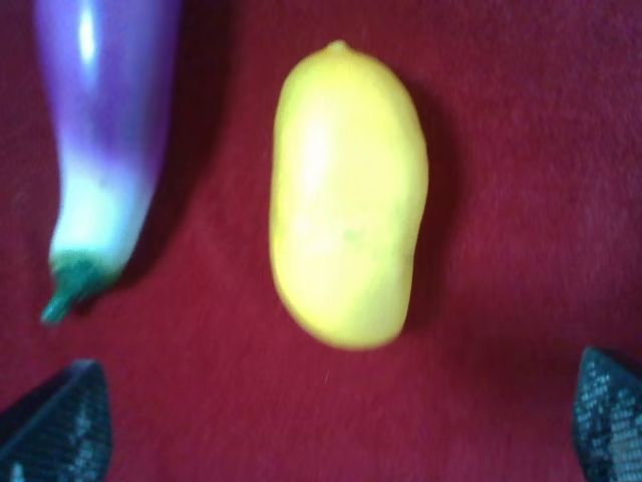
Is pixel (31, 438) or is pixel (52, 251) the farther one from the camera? Pixel (52, 251)
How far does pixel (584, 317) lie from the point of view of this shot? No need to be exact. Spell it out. Twelve inches
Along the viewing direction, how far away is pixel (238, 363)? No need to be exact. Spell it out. Eleven inches
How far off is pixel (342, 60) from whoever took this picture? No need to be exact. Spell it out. Nine inches
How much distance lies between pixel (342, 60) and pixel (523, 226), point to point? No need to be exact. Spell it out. Five inches
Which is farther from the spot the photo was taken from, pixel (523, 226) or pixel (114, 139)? Pixel (523, 226)
